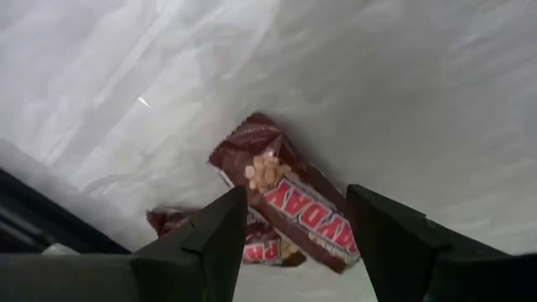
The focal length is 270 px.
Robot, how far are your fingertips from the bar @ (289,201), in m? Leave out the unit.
0.006
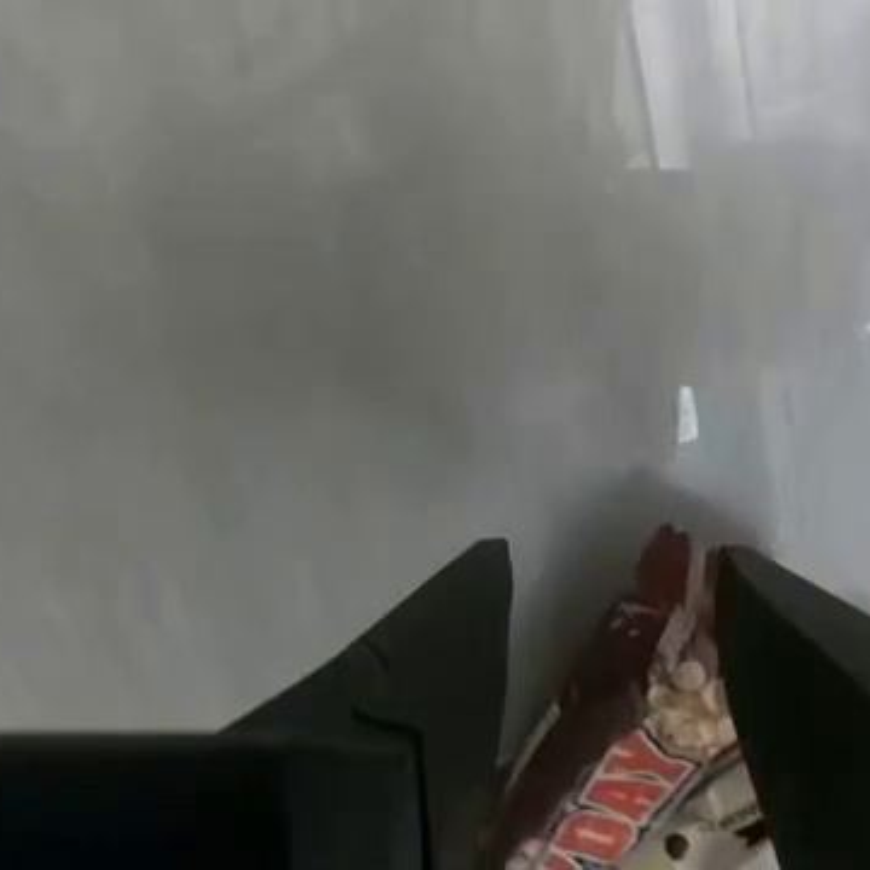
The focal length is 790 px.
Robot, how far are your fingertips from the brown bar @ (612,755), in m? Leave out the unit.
0.033
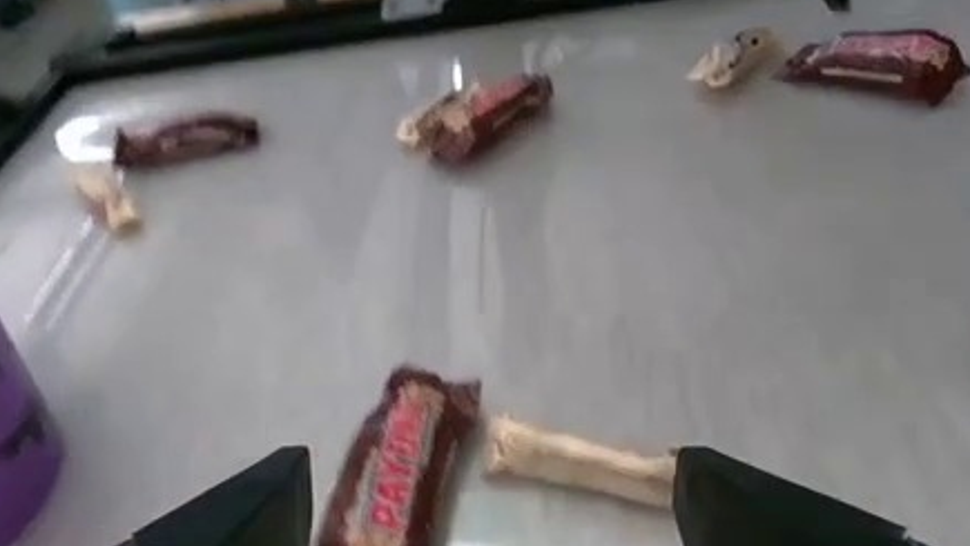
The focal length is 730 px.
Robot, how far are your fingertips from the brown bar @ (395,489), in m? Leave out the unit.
0.135
